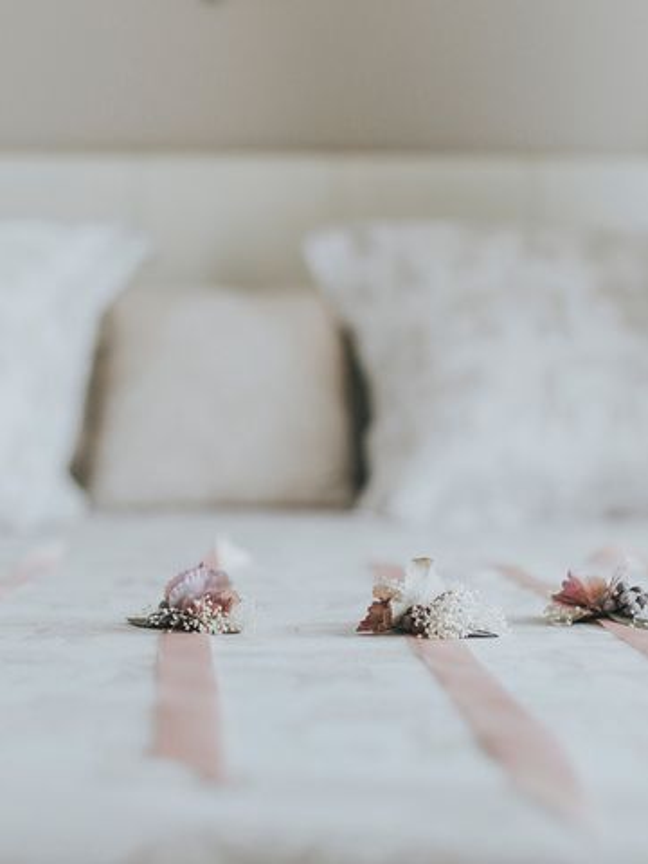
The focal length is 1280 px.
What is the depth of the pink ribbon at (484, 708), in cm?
63.7
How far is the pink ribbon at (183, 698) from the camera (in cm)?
68.5
